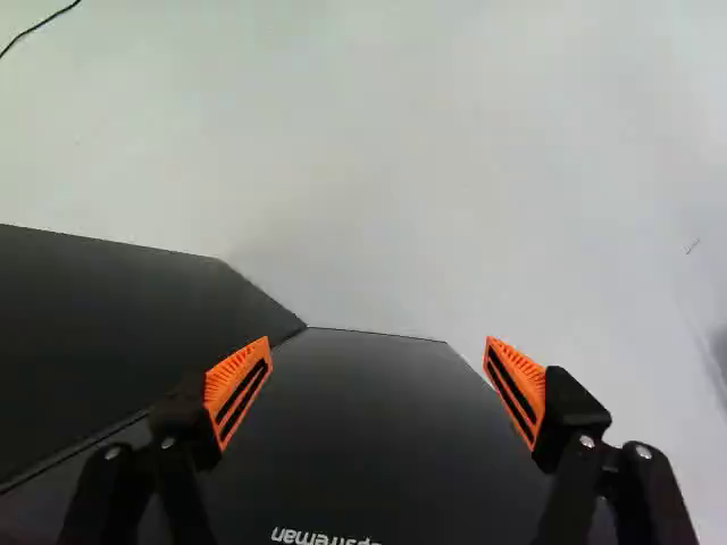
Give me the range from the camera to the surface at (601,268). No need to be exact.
35 in
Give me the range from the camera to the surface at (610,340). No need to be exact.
35 in
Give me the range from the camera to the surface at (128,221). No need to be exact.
38 in
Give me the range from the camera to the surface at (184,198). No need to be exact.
37 in
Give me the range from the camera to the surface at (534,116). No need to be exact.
35 in
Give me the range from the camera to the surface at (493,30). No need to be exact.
35 in
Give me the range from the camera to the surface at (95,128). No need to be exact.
38 in
